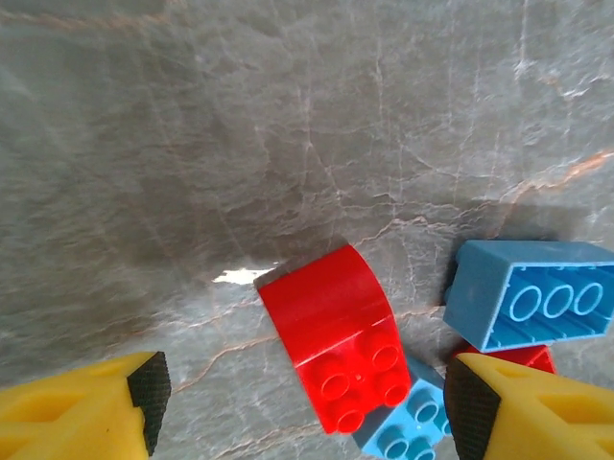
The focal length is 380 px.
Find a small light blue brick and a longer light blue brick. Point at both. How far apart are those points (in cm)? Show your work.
Small light blue brick: at (408, 430), depth ~ 12.8 cm
Longer light blue brick: at (533, 293), depth ~ 12.4 cm
Difference across the image ~ 6.2 cm
Depth difference = 12.8 - 12.4 = 0.4 cm
Total distance = sqrt(difference across the image**2 + depth difference**2) = sqrt(6.2**2 + 0.4**2) = 6.2 cm
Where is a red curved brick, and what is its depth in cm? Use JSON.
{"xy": [336, 331], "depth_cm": 10.4}
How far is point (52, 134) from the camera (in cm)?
8.0
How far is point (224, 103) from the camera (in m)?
0.090
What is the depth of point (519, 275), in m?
0.124
